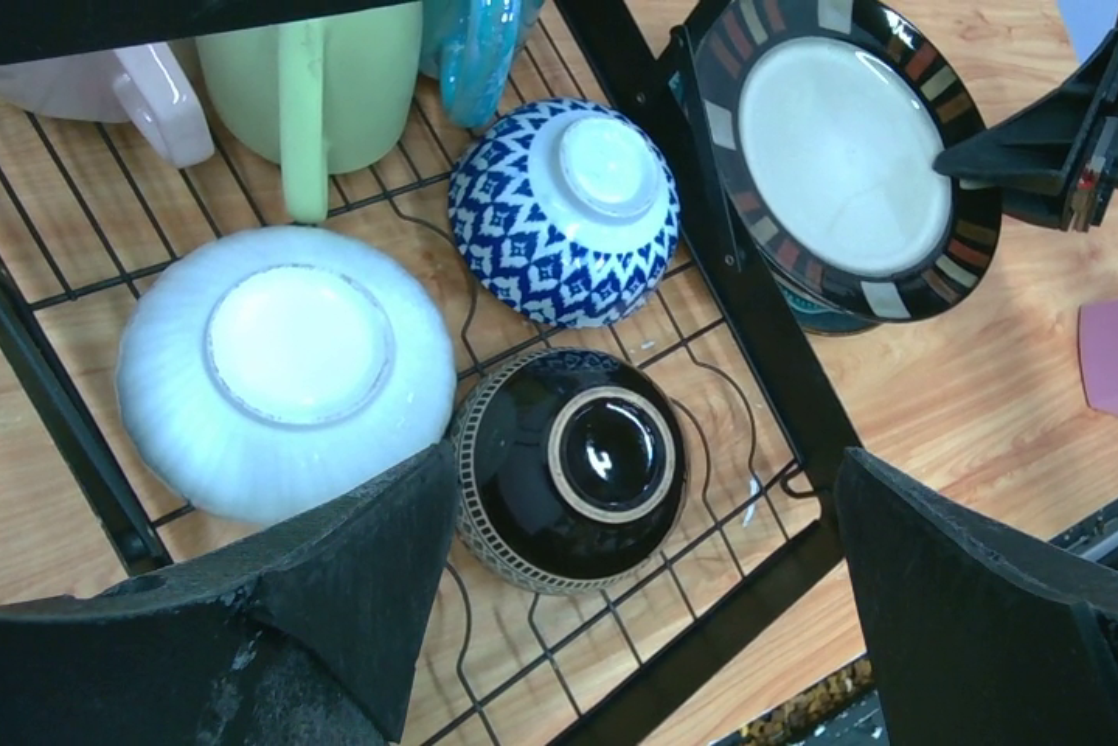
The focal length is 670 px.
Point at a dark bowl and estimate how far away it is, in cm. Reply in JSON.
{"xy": [565, 434], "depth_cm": 25.3}
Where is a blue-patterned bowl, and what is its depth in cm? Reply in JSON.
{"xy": [561, 185], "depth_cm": 28.6}
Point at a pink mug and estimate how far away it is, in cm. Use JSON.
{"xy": [107, 86], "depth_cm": 25.0}
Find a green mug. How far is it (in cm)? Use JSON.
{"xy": [309, 78], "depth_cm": 21.9}
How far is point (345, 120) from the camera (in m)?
0.260
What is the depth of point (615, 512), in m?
0.255
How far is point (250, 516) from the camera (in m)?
0.221
